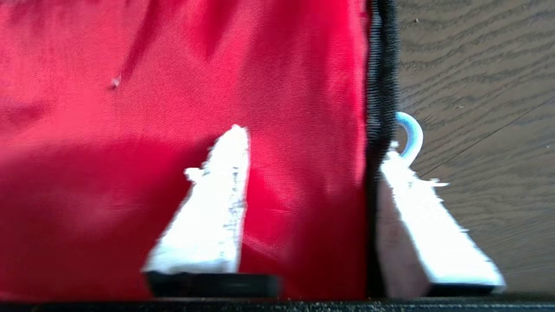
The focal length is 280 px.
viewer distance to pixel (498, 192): 24 cm.
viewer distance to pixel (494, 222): 27 cm.
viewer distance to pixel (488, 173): 23 cm.
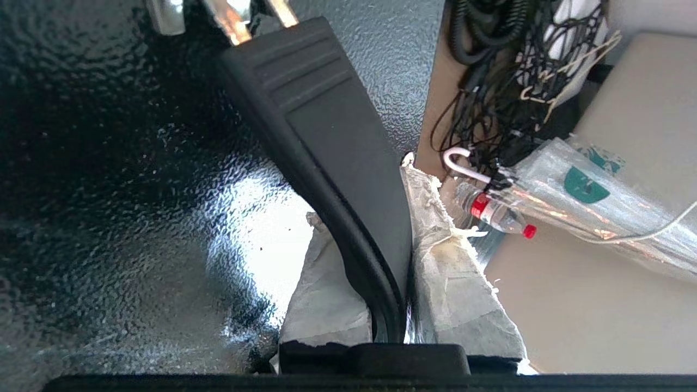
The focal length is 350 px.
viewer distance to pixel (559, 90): 85 cm.
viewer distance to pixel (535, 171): 70 cm.
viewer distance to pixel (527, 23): 69 cm.
